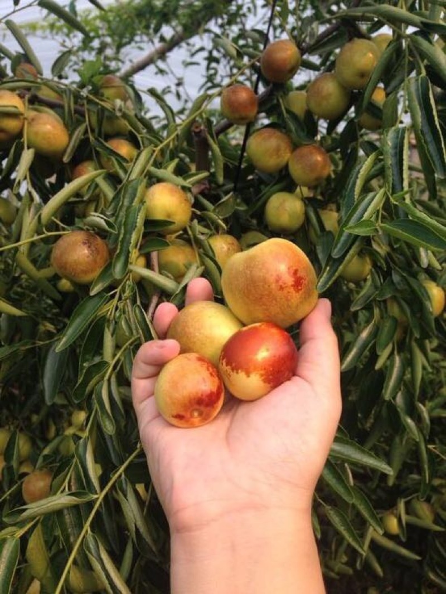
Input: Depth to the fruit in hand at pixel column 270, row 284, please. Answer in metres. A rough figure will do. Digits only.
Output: 0.40
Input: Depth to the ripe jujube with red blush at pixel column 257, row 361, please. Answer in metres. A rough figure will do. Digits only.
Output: 0.38
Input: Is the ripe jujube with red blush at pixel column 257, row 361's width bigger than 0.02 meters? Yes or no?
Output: yes
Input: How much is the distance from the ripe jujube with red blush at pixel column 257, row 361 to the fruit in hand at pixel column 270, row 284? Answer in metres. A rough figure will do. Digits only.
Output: 0.04
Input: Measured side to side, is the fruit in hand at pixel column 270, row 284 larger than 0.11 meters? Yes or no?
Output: no
